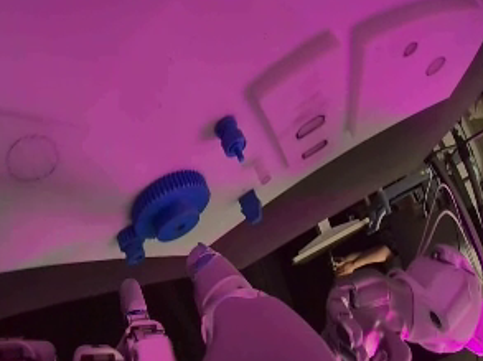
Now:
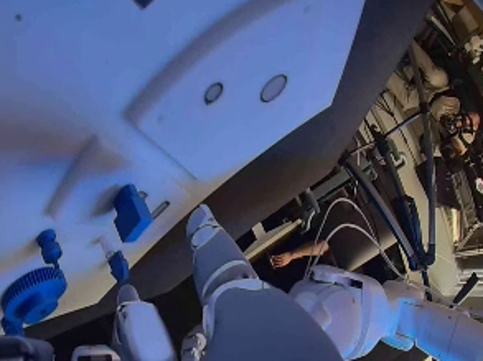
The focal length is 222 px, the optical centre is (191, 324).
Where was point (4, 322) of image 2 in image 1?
[123, 235]
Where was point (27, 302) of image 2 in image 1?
[165, 210]
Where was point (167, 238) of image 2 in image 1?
[287, 194]
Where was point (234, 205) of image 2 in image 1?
[344, 178]
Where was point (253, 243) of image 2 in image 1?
[316, 238]
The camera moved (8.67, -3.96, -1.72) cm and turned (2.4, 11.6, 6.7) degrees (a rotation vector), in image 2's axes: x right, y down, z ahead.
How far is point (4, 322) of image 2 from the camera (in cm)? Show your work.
Match in image 1: (123, 235)
Lens distortion: too large to triangulate
Estimated depth ≈ 16.7 cm
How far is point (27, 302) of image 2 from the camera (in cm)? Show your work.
Match in image 1: (165, 210)
Lens distortion: too large to triangulate
Estimated depth ≈ 15.5 cm
